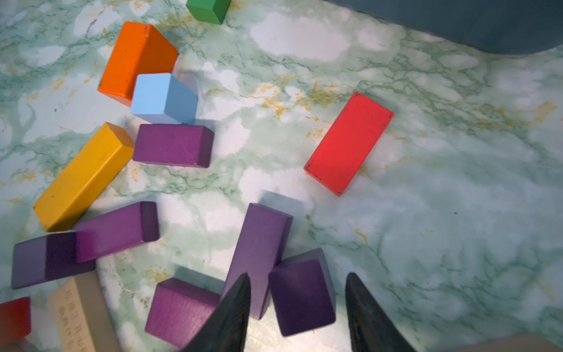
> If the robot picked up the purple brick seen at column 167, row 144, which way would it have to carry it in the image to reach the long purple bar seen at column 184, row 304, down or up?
Down.
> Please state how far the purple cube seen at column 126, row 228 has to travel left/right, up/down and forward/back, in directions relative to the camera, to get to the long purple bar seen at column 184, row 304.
5.2 cm right, 4.3 cm down, 1.6 cm back.
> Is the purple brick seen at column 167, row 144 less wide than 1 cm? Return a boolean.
False
